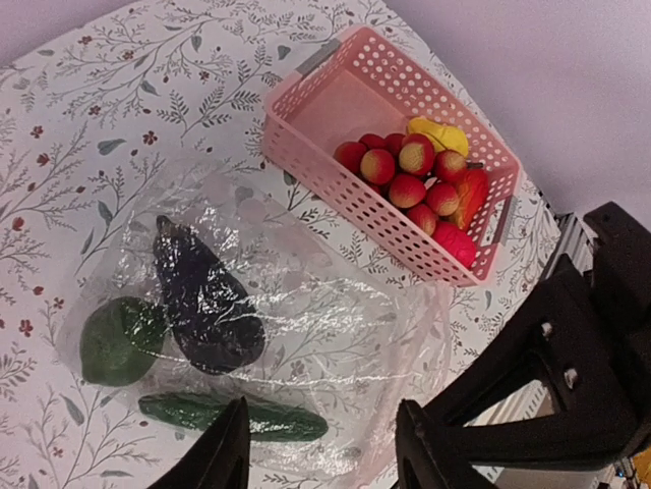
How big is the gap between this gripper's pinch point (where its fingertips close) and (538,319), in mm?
79

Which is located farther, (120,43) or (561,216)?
(561,216)

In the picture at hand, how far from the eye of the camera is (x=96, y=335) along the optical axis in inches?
9.04

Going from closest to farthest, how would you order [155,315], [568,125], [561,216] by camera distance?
[155,315] < [568,125] < [561,216]

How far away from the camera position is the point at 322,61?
342mm

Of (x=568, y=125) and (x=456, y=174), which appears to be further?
(x=568, y=125)

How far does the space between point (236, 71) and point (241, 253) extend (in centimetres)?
23.1

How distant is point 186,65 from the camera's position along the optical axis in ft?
1.21

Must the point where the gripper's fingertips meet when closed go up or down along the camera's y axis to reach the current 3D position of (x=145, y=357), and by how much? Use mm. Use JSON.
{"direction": "down", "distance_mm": 45}

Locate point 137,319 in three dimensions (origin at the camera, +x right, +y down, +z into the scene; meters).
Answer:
(-0.151, 0.065, 0.251)

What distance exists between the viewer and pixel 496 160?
0.43m

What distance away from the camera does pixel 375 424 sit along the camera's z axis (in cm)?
34.1

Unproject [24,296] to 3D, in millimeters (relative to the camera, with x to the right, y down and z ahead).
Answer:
(-290, 55, 249)

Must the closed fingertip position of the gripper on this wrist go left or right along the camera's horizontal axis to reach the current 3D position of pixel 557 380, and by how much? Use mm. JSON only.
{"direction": "right", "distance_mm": 80}

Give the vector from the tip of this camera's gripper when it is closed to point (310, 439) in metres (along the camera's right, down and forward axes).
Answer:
(-0.011, 0.136, 0.198)

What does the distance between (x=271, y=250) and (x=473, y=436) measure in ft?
0.93

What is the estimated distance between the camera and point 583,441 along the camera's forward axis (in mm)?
65

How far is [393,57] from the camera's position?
1.297 ft

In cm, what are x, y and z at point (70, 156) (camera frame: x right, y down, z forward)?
(-26.9, -8.9, 29.7)

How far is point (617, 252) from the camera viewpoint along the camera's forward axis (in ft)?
0.25

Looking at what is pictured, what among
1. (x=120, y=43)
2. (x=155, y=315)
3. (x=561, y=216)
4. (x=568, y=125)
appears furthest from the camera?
(x=561, y=216)

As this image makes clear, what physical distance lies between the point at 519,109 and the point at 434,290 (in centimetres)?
40.4

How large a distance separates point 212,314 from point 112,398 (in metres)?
0.13

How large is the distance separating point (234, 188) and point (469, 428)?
1.037 ft

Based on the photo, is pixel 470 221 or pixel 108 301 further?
pixel 470 221

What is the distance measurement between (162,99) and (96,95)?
84 mm

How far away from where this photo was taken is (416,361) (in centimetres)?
37.7
